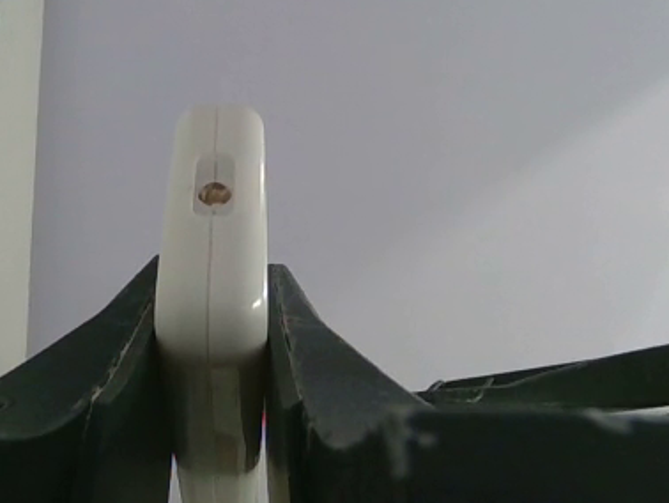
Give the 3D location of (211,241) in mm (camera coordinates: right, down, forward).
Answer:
(-19, -1, 104)

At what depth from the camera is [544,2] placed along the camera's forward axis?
3.276 feet

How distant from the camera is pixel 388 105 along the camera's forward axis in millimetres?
939

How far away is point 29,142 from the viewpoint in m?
0.769

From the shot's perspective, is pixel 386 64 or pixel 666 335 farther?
pixel 666 335

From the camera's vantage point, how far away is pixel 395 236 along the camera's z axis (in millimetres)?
930

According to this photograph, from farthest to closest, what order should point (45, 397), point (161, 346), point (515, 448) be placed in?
point (161, 346), point (45, 397), point (515, 448)

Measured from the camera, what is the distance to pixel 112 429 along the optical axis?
73 millimetres

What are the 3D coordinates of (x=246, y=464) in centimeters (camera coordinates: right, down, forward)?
(-1.6, 3.9, 13.0)

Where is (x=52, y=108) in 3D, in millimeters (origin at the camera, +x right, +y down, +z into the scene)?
(-359, -181, 840)

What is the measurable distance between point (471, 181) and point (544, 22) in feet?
0.843

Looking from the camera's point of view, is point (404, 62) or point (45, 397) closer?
point (45, 397)

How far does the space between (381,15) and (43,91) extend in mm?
464

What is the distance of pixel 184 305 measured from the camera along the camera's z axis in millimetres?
99

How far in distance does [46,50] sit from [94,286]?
12.26 inches

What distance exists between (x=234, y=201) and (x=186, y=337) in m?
0.023

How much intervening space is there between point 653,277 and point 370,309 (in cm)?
40.3

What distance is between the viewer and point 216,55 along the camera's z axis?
893mm

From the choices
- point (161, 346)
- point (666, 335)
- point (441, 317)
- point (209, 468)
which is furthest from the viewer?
point (666, 335)

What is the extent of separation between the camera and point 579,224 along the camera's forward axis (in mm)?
992

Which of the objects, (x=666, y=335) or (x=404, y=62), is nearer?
(x=404, y=62)

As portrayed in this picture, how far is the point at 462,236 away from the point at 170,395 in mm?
864

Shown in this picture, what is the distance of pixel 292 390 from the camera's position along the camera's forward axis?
0.255ft
